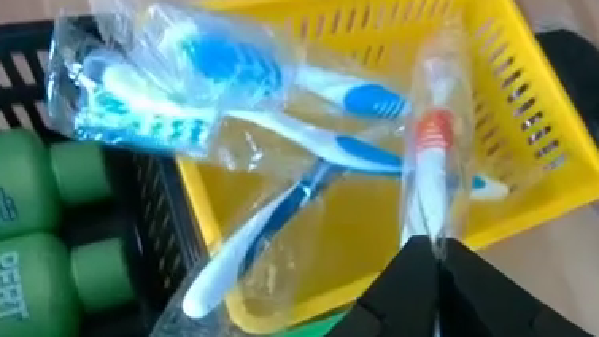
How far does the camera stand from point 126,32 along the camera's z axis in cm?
14.4

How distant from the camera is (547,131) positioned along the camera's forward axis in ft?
0.68

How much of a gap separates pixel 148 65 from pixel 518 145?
0.16 metres

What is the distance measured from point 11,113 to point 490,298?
184mm

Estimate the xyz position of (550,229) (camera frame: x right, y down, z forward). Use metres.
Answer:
(0.126, 0.031, 0.241)

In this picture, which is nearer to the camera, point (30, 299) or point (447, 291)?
point (447, 291)

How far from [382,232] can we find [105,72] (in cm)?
12.4

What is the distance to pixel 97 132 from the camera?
5.87 inches

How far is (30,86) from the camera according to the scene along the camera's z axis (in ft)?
0.63

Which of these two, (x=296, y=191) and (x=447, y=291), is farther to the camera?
(x=296, y=191)

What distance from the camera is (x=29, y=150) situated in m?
0.19

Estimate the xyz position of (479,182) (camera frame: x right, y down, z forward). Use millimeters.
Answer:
(73, 5, 202)

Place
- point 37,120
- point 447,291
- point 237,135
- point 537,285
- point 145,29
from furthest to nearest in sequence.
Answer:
point 537,285, point 37,120, point 237,135, point 145,29, point 447,291

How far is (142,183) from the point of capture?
0.19 meters

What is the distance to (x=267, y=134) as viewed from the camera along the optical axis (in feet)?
0.53

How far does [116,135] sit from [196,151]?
0.069ft

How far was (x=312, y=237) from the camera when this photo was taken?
0.17 m

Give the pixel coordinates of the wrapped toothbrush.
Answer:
[421,228]
